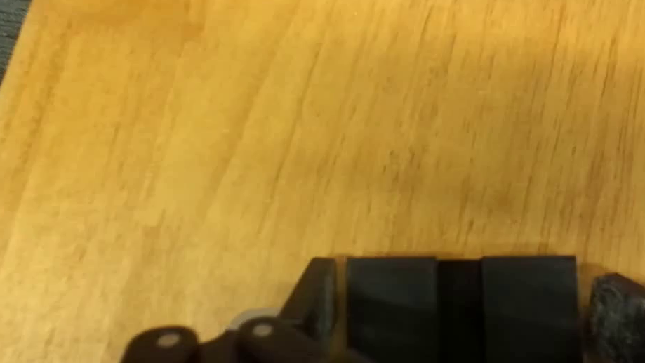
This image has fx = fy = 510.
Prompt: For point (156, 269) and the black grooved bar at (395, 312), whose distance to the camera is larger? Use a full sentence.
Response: Of point (156, 269) and the black grooved bar at (395, 312), the one sitting further away is point (156, 269).

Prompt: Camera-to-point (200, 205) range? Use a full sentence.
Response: The picture puts point (200, 205) at a depth of 170 mm.

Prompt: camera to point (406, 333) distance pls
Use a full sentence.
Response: From the lens, point (406, 333) is about 139 mm away.

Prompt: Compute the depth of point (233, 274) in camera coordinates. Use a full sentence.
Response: The camera sees point (233, 274) at a depth of 163 mm.

